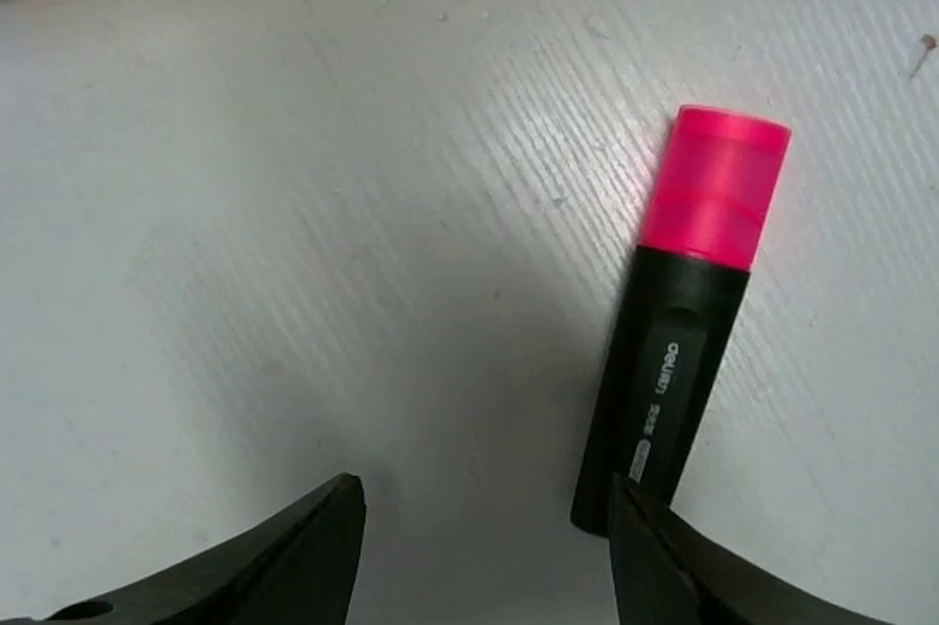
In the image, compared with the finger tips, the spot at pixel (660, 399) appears higher.
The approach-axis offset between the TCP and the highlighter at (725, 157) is 0.055 m.
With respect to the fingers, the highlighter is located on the right.
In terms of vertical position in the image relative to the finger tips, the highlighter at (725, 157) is further up.
